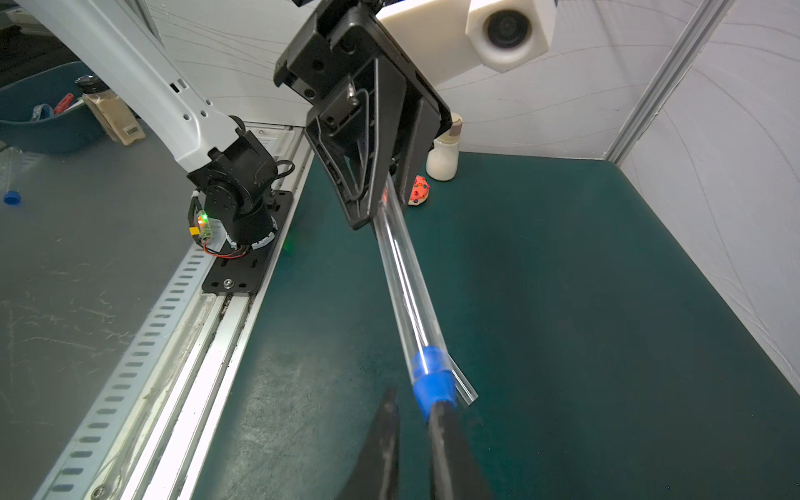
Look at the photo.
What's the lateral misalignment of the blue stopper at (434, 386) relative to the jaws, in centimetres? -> 0.9 to the right
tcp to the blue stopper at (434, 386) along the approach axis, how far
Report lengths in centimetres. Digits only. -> 0.9
